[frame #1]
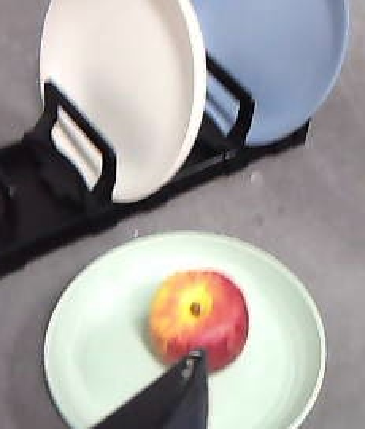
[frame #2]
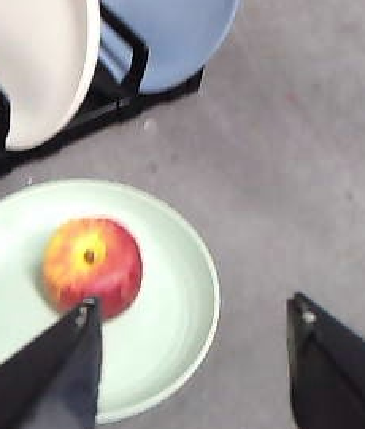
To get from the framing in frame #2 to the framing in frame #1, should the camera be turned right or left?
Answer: Left.
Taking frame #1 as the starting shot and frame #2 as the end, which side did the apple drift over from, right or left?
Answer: Right.
